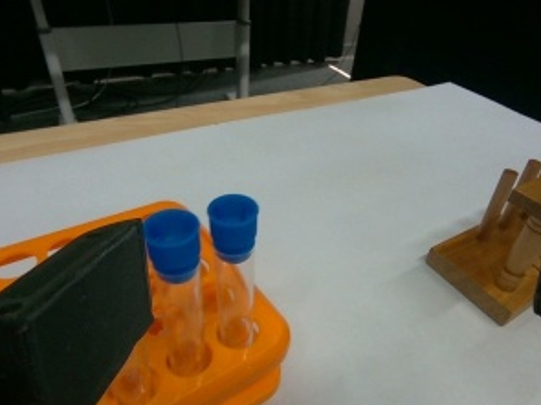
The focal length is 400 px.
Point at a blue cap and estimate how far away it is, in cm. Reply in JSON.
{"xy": [171, 226], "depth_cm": 11.8}
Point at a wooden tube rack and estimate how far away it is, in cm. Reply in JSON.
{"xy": [486, 261], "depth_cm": 27.7}
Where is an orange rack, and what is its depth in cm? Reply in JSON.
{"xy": [197, 404], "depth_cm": 15.0}
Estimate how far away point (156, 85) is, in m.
2.039
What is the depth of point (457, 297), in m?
0.268
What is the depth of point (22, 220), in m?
0.278
